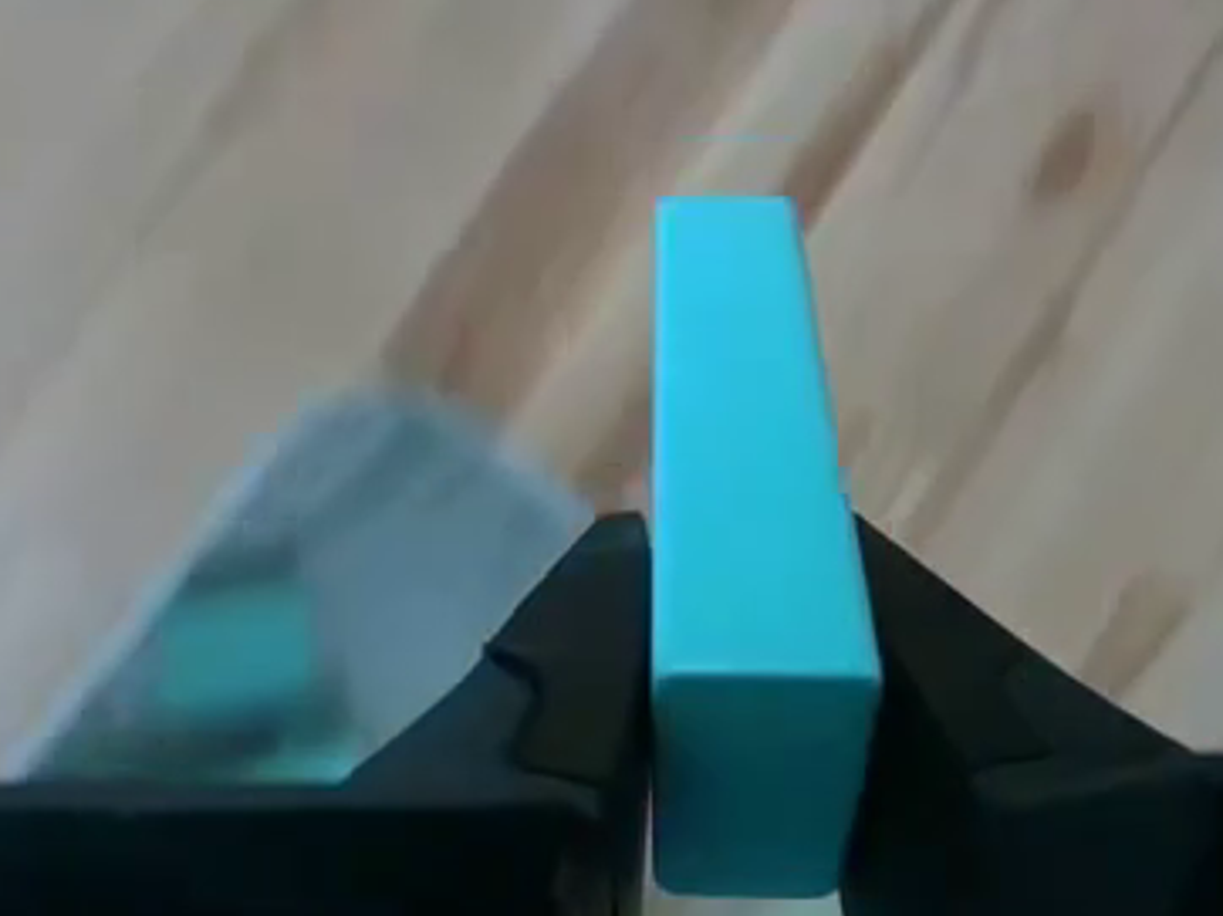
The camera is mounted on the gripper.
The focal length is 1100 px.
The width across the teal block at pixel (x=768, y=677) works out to 0.015 m.
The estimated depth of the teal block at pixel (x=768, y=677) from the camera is 0.072 m.
